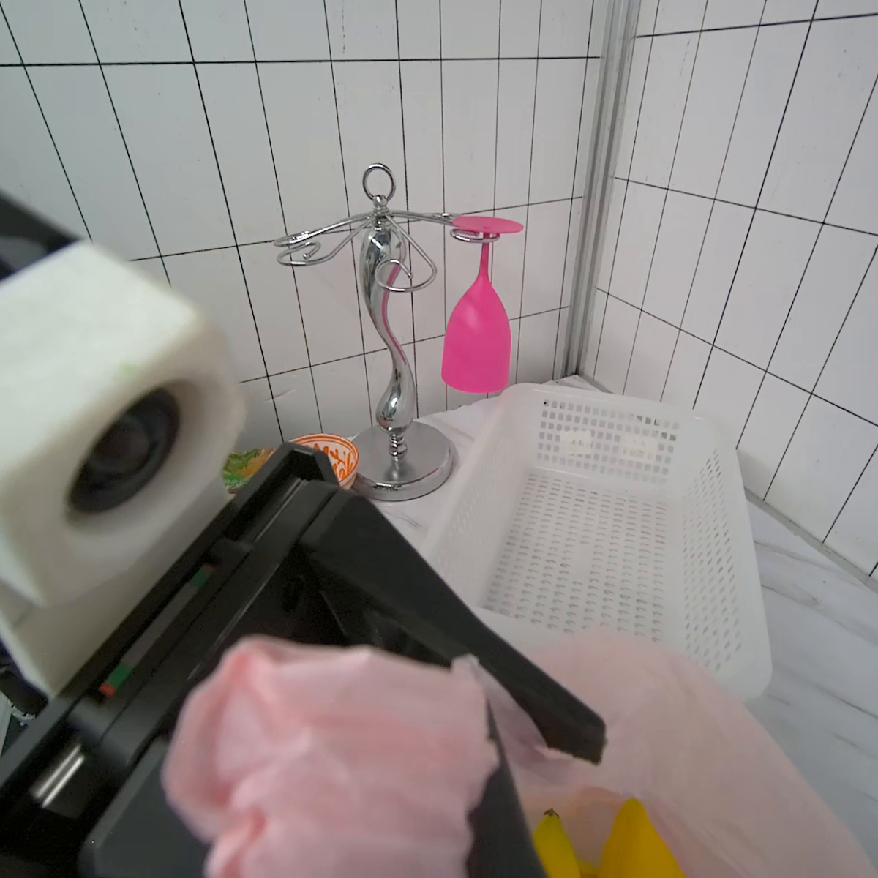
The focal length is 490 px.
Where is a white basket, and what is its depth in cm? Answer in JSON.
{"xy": [588, 528], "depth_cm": 58.9}
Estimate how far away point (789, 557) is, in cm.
55.8
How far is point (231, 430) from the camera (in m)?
0.08
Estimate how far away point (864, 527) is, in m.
0.54
